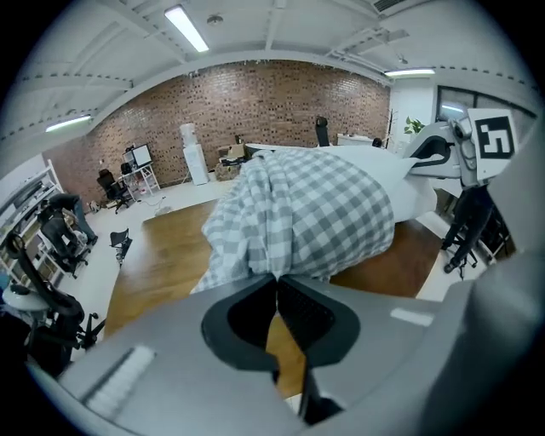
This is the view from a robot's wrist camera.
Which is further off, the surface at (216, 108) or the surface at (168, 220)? the surface at (216, 108)
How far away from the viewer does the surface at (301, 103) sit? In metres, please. about 2.36 metres
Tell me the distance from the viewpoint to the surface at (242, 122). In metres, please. about 2.40 metres
